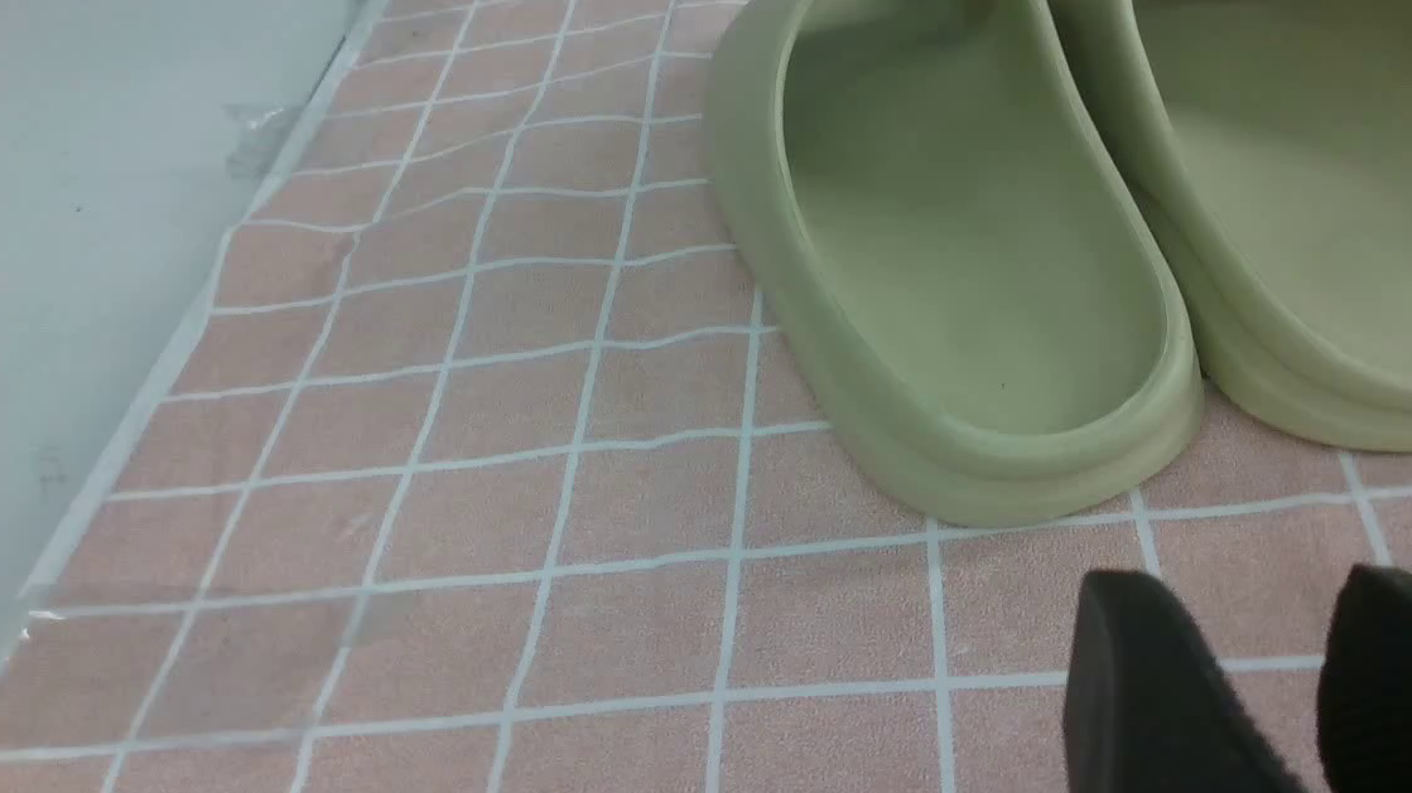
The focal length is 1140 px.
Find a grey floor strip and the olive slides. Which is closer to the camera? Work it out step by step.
Grey floor strip: at (104, 163), depth ≈ 51.6 cm
Olive slides: at (973, 226), depth ≈ 31.8 cm
Comparison: 31.8 < 51.6
Closer to the camera: olive slides
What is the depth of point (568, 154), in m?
0.422
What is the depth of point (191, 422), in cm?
35.6
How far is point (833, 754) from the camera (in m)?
0.237
